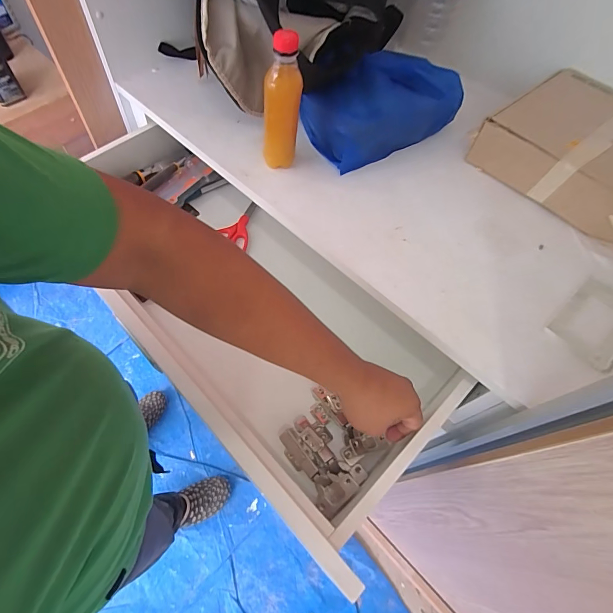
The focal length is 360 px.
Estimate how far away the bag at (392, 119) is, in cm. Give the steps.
Opposite edges: (311, 144), (456, 72)
Physical size ≈ 25.7 cm
Apparent size = √((456 − 311)² + (144 − 72)²) = 162 px
Depth = focal length × physical size ÷ apparent size = 360 × 25.7 ÷ 162 = 57.1 cm
